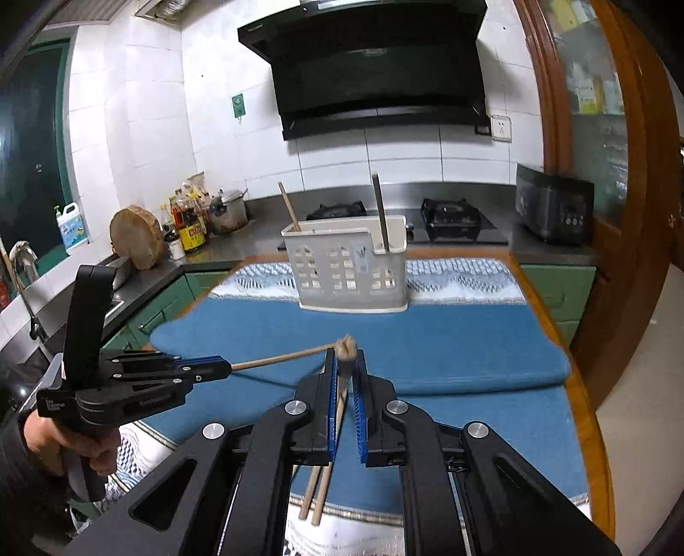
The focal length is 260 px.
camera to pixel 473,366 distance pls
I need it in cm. Depth: 28.9 cm.
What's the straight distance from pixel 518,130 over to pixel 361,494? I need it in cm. Around 134.5 cm, point to point.
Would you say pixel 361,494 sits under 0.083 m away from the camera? no
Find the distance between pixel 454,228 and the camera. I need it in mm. It's about 819 mm away.
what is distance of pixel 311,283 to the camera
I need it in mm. It's 444 mm away.
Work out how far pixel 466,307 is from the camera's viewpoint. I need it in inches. 15.9 in or so.
